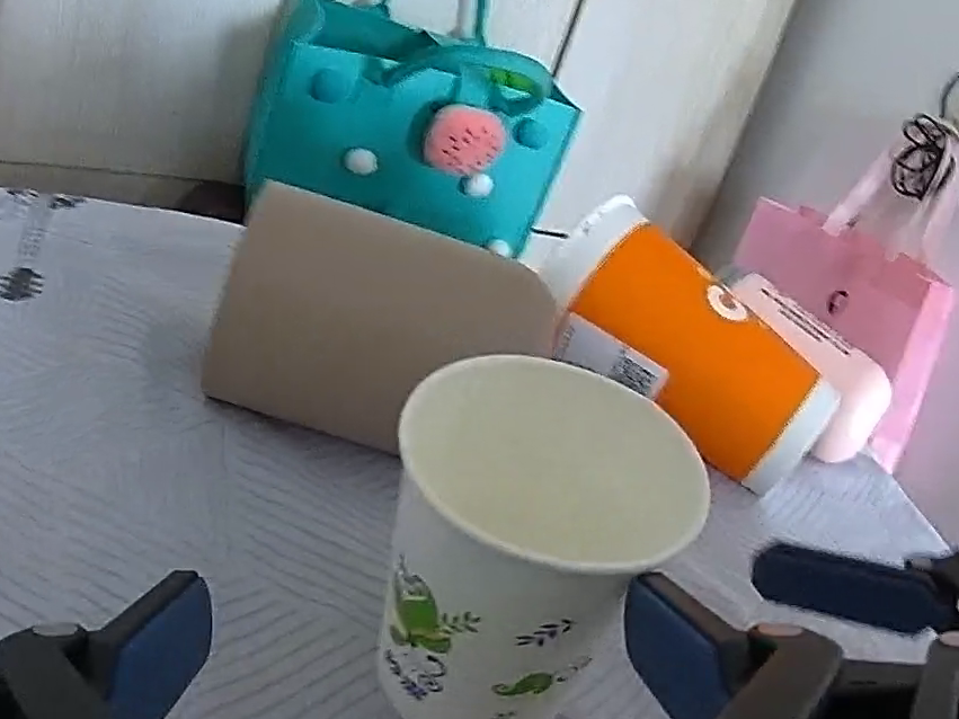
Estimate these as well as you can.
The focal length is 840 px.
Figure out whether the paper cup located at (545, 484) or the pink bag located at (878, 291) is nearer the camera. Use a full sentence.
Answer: Out of the pink bag located at (878, 291) and the paper cup located at (545, 484), closest to the camera is the paper cup.
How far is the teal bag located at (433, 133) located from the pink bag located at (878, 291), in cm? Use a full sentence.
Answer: Going straight from the teal bag located at (433, 133) to the pink bag located at (878, 291) covers 51.5 centimetres.
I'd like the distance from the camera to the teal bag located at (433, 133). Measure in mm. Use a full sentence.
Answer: Along the camera's viewing axis, the teal bag located at (433, 133) is 718 millimetres out.
